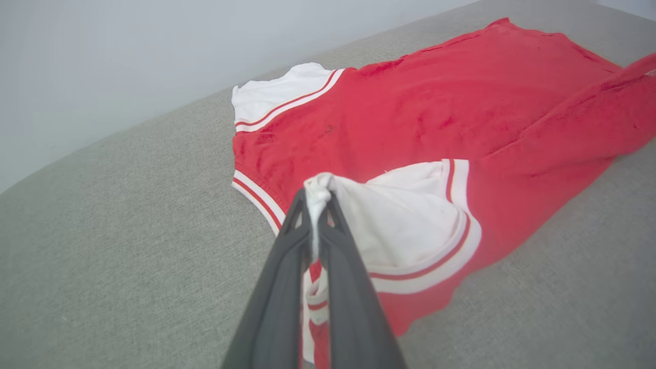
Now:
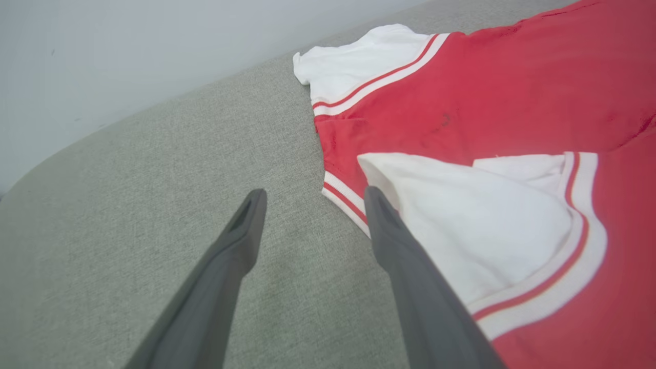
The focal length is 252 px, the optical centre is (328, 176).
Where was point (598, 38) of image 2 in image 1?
[461, 65]
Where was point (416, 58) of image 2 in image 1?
[320, 88]
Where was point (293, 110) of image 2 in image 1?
[225, 130]
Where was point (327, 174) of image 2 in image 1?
[236, 171]
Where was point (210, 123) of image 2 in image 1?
[160, 142]
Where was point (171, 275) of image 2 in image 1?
[116, 253]
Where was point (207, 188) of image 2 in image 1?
[151, 190]
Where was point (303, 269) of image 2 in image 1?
[213, 240]
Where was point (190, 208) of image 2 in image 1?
[136, 205]
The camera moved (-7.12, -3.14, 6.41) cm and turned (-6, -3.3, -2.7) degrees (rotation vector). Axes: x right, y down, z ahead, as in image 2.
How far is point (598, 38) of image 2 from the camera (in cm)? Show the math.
Same point in image 1: (461, 65)
Lens distortion: too large to triangulate
Depth ~ 23.4 cm
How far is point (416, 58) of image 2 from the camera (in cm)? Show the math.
Same point in image 1: (320, 88)
Lens distortion: small
Without the rotation = (320, 88) rotated by (6, 3.3, 2.7) degrees = (339, 57)
Parallax in x = 339 - 416 = -77 px
Pixels from centre = 339 - 328 = 11 px
Depth = (focal length * move right - pixels from centre * move ahead) / parallax = (252 * (-7.12) - 11 * 6.41) / (-77) = (-1794.24 - 70.51) / (-77) = -1864.75 / (-77) = 24.2 cm
